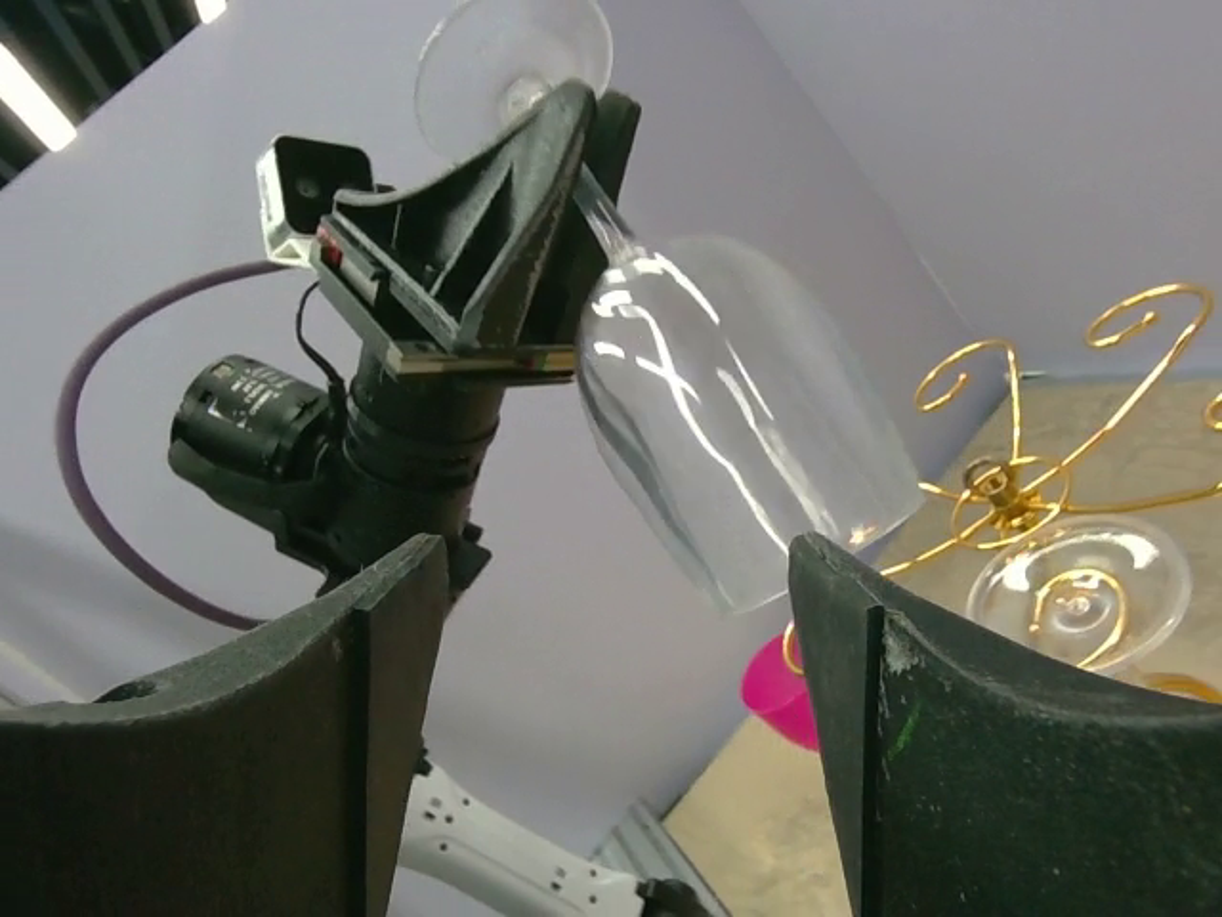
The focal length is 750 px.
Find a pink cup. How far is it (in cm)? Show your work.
Position in the image: (774, 692)
Edge pixels: (756, 654), (797, 744)
Size in pixels = √((797 − 756)² + (744 − 654)²) = 99 px
Actual size ≈ 8.3 cm
Depth = focal length × actual size / size in pixels = 750 × 8.3 / 99 = 62.9 cm
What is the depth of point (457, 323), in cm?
23.2
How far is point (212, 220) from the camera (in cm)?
73.7
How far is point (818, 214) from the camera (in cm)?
92.0
